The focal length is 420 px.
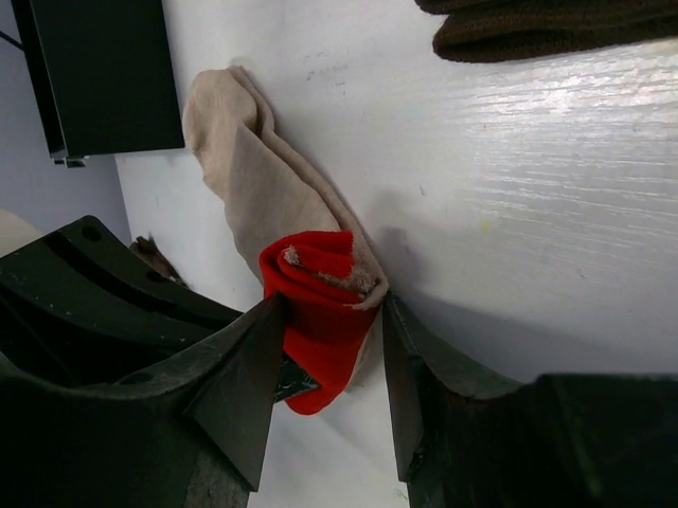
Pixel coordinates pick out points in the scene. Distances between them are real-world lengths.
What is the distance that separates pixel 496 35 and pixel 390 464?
0.536ft

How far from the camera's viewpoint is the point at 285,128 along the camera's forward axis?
0.187m

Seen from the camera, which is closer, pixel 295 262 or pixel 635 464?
pixel 635 464

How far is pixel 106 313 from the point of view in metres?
0.153

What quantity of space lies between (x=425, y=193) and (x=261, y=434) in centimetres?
8.3

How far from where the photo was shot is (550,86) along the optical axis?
0.091 meters

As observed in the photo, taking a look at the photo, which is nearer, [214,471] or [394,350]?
[214,471]

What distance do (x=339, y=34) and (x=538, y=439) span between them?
0.469 feet

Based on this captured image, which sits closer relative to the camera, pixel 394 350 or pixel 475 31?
pixel 475 31

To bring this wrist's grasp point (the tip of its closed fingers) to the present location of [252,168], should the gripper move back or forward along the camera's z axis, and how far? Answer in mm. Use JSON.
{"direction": "forward", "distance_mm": 27}

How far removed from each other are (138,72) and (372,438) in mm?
275

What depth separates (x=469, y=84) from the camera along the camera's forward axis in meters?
0.107

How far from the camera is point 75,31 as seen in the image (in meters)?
0.257

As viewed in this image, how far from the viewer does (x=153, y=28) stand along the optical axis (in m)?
0.284

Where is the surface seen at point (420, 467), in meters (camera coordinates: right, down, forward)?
(0.014, 0.040, 0.077)

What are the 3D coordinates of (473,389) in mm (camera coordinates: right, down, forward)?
(21, 23, 69)

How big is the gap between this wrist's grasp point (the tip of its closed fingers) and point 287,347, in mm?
24

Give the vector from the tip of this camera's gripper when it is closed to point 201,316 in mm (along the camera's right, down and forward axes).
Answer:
(-53, 8, 18)

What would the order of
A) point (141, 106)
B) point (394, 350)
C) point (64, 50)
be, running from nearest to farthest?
point (394, 350)
point (64, 50)
point (141, 106)

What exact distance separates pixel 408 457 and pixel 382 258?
0.246 ft

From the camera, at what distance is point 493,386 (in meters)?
0.070

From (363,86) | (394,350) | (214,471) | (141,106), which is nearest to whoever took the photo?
(214,471)

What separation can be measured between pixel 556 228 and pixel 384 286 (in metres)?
0.061

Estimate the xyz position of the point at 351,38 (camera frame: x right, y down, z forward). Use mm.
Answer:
(1, -72, 139)

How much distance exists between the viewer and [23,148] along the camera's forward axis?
0.554 m

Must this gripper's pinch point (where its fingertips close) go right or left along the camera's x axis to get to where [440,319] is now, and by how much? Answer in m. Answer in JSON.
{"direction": "right", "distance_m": 0.035}

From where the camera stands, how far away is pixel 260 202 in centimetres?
17.6
